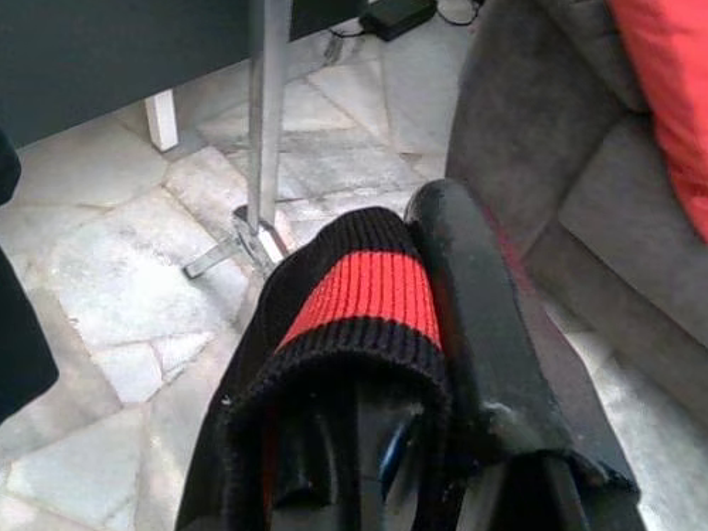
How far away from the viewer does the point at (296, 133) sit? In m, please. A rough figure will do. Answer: 1.10 metres
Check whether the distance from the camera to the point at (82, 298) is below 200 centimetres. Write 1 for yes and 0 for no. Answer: 1
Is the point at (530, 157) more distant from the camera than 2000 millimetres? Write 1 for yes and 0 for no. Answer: 0
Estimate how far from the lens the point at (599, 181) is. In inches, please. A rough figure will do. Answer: 27 inches
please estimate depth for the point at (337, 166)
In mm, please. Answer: 1065 millimetres
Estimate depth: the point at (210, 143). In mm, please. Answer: 1062 millimetres
